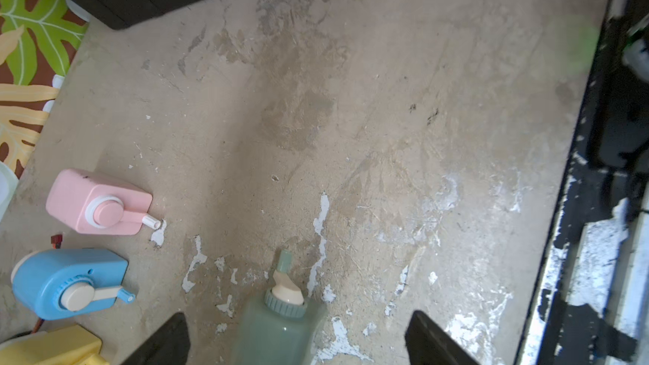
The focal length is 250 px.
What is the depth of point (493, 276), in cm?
21.3
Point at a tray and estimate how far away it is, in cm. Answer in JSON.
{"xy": [599, 259], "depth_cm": 19.5}
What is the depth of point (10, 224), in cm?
41.6
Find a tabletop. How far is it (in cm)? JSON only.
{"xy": [392, 123], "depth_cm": 26.2}
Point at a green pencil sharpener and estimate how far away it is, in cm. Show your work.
Location: (274, 347)
Edge pixels: (238, 326), (311, 347)
Size in the image = √((311 − 238)² + (347 − 326)²) = 76 px
True size ≈ 5.6 cm
Distance from the camera = focal length × true size ÷ size in the image = 250 × 5.6 ÷ 76 = 18.4 cm
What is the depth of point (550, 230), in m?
0.208
